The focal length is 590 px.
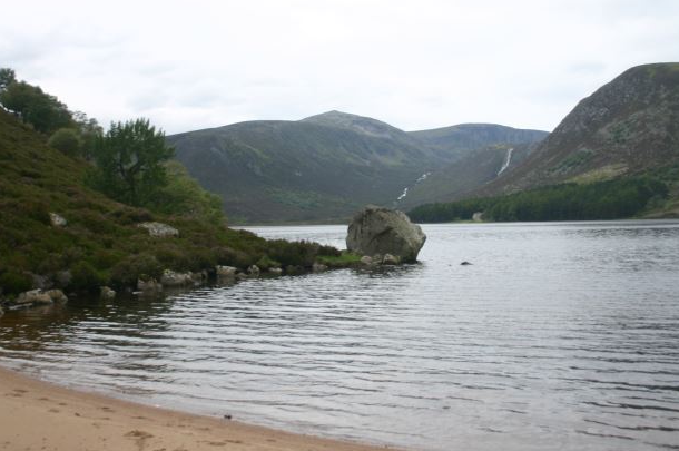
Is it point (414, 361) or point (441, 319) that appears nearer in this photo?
point (414, 361)

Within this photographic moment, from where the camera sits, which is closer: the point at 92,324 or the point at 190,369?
the point at 190,369

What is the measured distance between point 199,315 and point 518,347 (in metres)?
17.5

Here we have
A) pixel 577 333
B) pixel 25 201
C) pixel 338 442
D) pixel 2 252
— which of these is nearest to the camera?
pixel 338 442

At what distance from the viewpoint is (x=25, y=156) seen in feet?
225

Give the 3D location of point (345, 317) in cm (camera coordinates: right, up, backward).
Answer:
(34, -493, -3139)

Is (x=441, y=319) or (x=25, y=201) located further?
(x=25, y=201)

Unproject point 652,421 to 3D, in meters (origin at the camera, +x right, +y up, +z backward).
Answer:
(7.43, -4.64, -13.72)

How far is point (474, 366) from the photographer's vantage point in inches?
779

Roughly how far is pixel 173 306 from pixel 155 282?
36.5ft

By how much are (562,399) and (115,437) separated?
11.2 metres

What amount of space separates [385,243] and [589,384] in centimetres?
5687

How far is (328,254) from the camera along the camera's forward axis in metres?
71.3

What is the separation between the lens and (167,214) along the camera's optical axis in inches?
3085

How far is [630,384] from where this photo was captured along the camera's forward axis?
55.6 ft

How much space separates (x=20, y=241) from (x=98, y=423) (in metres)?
33.2

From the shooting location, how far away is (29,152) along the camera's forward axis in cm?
7326

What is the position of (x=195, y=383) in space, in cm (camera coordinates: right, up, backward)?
(-441, -485, -1827)

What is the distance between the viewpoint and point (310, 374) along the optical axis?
63.4 ft

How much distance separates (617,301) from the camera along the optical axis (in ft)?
113

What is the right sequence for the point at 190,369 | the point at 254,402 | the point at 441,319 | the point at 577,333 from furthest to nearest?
the point at 441,319
the point at 577,333
the point at 190,369
the point at 254,402

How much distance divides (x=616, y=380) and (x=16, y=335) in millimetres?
23695

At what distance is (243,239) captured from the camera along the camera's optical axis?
69.0 metres
